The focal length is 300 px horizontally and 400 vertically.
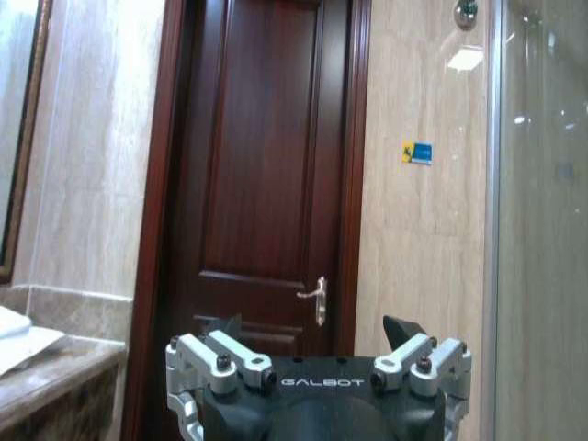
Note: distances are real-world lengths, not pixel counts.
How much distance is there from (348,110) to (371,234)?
0.381m

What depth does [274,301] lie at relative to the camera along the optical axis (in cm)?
119.5

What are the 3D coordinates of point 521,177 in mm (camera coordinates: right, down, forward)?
(830, -128, 1081)

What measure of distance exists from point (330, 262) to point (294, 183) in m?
0.284

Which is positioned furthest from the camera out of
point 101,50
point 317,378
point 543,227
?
point 101,50

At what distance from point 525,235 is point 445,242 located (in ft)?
0.844

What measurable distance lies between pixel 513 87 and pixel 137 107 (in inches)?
58.42

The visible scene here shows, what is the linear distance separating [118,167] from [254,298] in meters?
0.631

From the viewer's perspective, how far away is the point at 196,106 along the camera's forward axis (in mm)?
1246

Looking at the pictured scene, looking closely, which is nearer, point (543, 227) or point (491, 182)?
point (543, 227)

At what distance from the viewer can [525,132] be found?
1089 millimetres

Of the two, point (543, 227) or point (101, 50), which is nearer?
point (543, 227)

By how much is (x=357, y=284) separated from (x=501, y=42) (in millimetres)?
964

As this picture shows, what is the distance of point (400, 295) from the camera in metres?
1.128

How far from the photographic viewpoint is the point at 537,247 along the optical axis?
99.0 cm

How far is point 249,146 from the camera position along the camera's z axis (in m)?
1.242

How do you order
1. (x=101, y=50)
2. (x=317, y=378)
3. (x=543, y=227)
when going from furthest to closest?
(x=101, y=50) > (x=543, y=227) > (x=317, y=378)

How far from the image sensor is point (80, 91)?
1.135 metres

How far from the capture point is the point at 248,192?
1228mm

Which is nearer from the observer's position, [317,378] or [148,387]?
[317,378]

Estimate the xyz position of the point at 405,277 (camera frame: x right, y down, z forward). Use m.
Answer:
(0.421, 0.151, 1.136)

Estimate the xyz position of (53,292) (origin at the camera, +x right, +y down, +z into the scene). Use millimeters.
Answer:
(-853, 182, 1053)

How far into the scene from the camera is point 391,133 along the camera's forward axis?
118.5cm
